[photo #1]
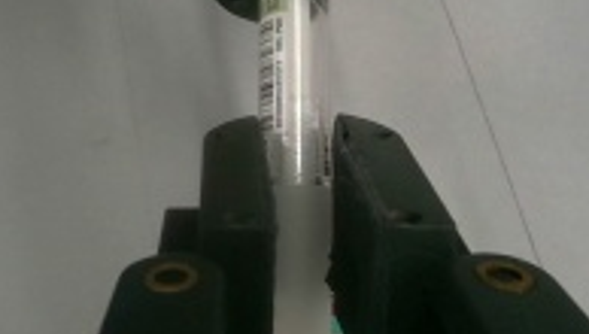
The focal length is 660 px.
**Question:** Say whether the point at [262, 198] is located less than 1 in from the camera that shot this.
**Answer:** no

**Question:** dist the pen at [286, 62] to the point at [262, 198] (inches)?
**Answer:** 0.7 in

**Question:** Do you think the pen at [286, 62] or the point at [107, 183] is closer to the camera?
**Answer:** the pen at [286, 62]

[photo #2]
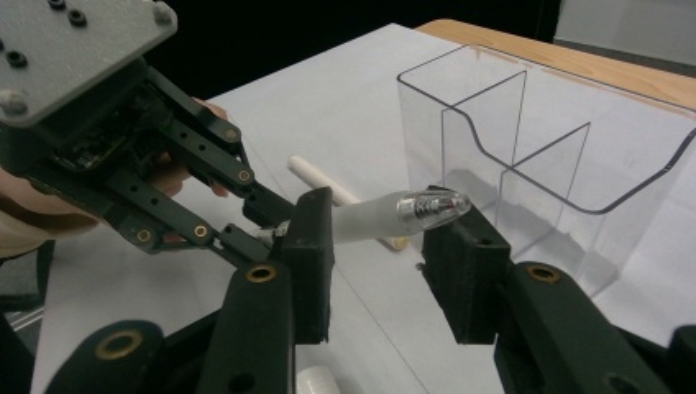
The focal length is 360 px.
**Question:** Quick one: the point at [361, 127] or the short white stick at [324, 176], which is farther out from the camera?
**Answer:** the point at [361, 127]

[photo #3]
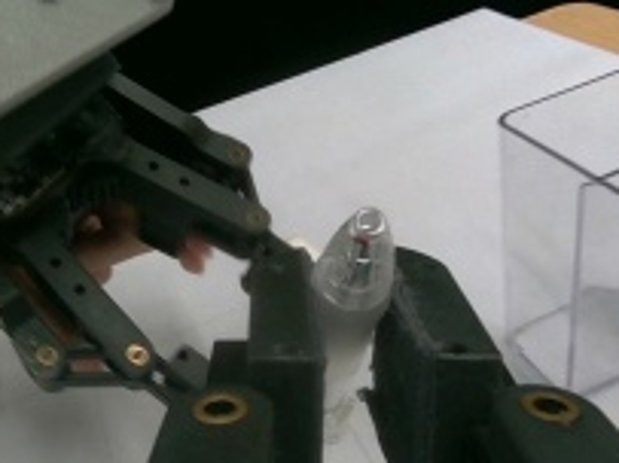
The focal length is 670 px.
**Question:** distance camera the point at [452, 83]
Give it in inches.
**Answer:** 19.1 in

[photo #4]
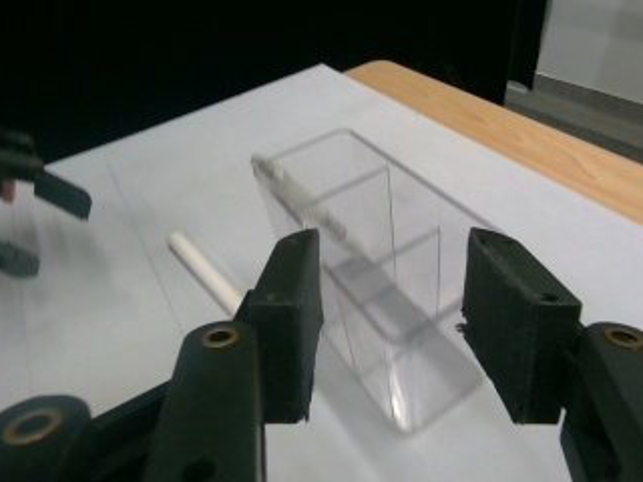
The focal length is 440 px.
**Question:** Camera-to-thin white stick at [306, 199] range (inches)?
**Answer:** 8.4 in

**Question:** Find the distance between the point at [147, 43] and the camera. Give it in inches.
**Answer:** 37.9 in

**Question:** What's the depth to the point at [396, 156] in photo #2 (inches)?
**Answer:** 12.5 in

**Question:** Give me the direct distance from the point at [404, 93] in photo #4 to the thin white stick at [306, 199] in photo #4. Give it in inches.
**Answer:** 15.0 in

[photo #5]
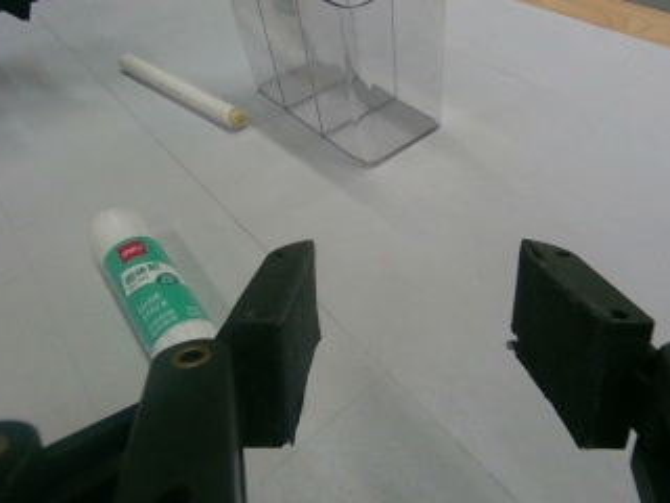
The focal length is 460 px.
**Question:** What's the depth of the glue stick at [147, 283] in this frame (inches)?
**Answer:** 7.3 in

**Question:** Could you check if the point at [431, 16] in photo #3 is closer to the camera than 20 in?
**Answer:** no

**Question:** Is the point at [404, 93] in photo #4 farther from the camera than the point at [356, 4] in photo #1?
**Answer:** yes

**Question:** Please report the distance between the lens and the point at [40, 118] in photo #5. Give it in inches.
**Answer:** 13.2 in

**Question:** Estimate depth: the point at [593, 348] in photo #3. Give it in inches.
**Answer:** 8.5 in

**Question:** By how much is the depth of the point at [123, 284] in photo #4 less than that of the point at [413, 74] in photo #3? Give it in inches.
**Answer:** 6.6 in

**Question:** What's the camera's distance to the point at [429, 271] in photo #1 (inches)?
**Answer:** 3.0 in

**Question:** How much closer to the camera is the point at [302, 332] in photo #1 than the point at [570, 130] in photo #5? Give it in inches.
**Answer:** 6.1 in

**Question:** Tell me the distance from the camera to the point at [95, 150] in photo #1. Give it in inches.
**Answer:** 7.1 in

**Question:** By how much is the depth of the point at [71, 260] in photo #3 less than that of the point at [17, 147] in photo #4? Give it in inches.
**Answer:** 6.1 in

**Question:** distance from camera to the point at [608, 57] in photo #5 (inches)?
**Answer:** 11.5 in

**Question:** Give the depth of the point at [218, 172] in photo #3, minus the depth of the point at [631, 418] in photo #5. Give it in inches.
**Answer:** 5.5 in

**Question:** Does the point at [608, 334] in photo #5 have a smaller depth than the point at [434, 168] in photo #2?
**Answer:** yes

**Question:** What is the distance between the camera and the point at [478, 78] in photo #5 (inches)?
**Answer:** 11.6 in

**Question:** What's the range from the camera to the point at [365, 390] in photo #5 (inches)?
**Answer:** 6.7 in

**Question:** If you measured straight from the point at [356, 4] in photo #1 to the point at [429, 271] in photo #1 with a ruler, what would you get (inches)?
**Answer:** 5.0 in

